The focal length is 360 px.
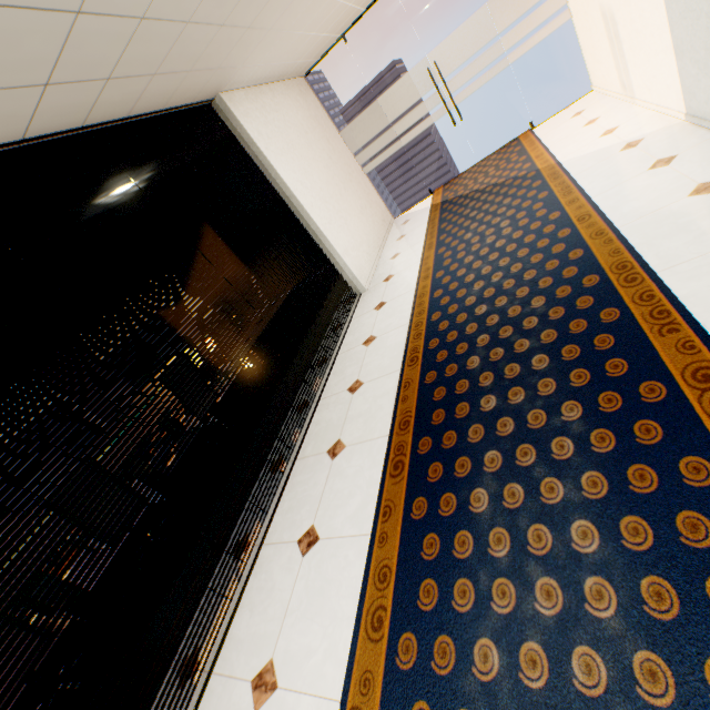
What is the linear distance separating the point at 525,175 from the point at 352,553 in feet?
16.5

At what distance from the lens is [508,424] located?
2.11 meters

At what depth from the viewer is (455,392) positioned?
2.59 metres

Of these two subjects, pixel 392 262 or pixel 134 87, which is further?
pixel 392 262

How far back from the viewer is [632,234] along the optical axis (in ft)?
8.71

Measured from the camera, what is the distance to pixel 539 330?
252 cm

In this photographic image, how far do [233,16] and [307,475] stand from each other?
3865 millimetres

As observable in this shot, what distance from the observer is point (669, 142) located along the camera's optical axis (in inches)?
128

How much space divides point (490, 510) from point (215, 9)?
3918mm

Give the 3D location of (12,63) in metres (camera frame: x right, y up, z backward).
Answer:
(-1.74, 1.48, -1.80)

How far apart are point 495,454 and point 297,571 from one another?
1.47 meters

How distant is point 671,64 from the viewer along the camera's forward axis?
10.5ft

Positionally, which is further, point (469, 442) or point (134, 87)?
point (134, 87)

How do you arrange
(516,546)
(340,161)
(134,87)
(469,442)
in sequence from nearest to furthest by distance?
(516,546) < (469,442) < (134,87) < (340,161)

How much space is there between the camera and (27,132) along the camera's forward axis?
232 centimetres

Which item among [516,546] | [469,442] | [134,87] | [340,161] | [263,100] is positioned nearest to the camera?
[516,546]

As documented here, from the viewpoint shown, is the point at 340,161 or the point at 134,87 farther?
the point at 340,161

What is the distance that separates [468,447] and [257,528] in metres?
1.85

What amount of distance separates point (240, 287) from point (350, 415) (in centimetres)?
168

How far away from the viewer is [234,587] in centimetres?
256

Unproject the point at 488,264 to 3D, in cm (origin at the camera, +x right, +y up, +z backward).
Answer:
(138, 93, -365)

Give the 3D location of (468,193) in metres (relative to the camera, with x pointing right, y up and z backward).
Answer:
(1.83, 2.60, -5.73)

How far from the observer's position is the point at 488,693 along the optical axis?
132cm
